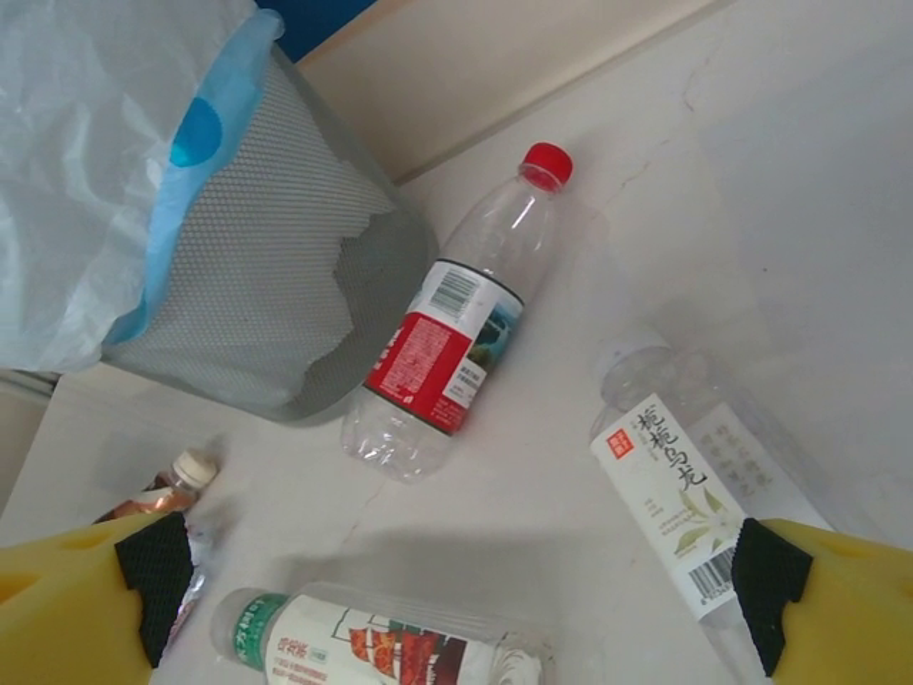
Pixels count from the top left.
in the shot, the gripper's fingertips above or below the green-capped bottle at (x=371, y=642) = above
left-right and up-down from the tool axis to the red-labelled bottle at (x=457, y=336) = left by 2 millimeters; down by 67 millimeters
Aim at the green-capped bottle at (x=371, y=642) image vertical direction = down
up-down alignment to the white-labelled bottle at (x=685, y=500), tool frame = down by 75 millimeters
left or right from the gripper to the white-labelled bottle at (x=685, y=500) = right
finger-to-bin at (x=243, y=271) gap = 249 millimeters
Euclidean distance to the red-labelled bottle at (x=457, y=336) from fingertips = 227 millimeters
